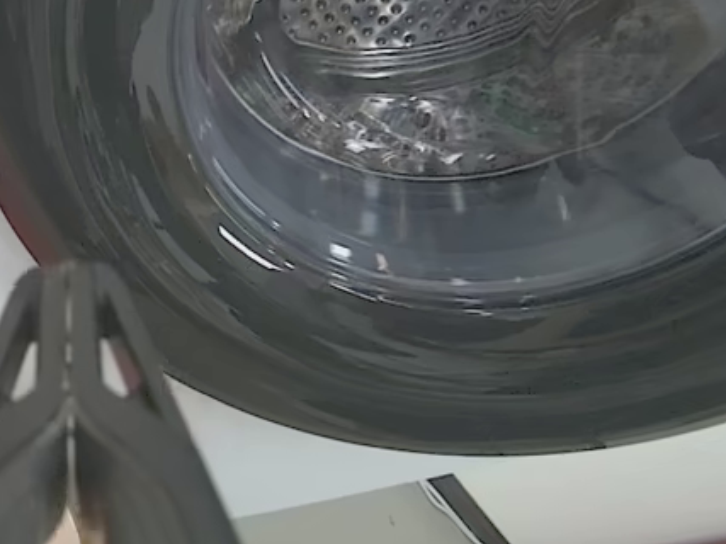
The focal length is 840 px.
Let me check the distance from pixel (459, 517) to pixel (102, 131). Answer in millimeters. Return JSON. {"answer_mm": 1097}
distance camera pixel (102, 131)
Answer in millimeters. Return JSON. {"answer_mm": 400}
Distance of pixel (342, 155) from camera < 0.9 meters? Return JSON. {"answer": true}
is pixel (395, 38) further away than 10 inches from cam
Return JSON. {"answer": true}
